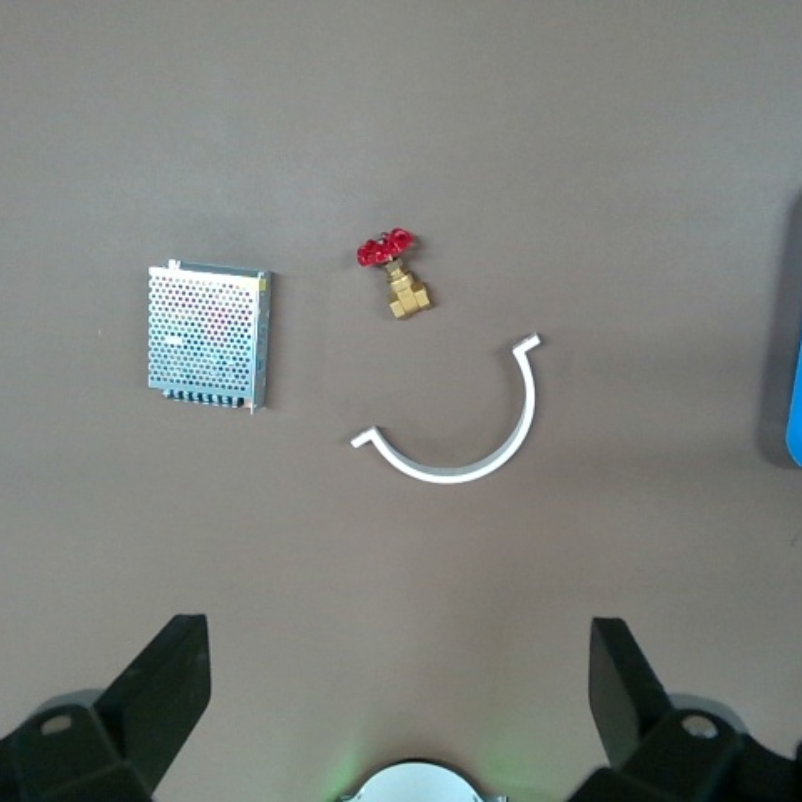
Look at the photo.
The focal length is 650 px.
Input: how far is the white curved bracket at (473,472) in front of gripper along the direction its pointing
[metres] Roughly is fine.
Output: About 0.45m.
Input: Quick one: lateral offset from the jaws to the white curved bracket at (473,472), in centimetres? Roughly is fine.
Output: 4cm right, approximately.
